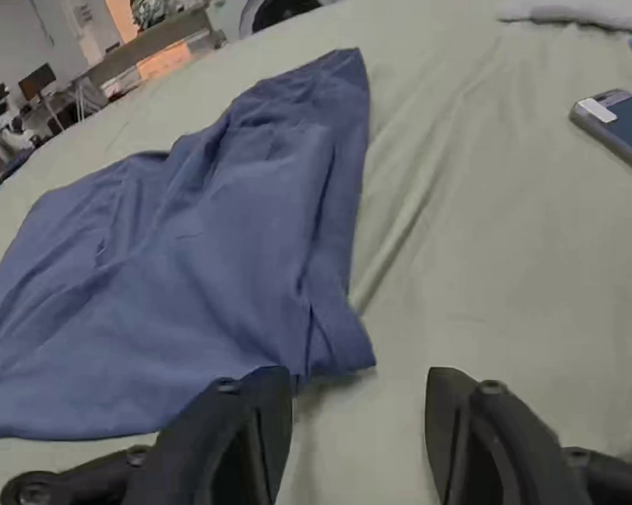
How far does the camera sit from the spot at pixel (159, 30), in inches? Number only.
51.5
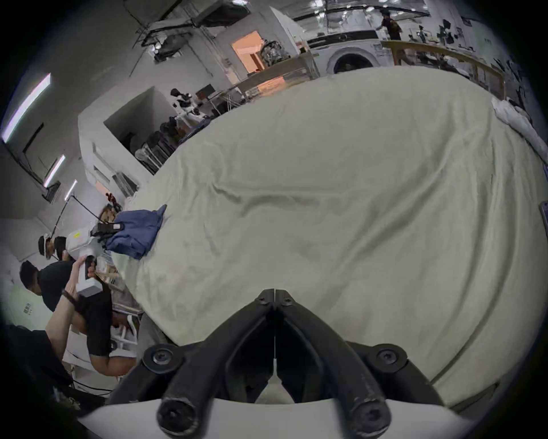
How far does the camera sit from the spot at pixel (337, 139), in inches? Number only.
9.8
